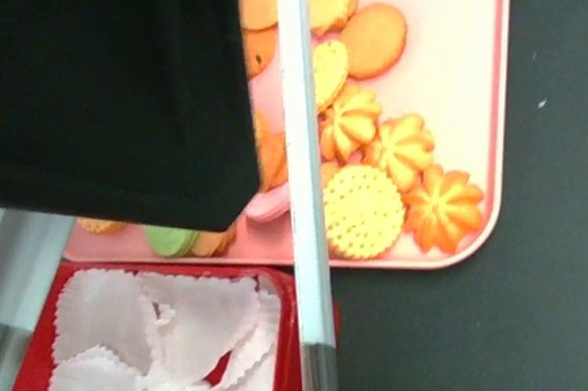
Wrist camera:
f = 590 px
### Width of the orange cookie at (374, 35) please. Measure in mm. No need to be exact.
34 mm.

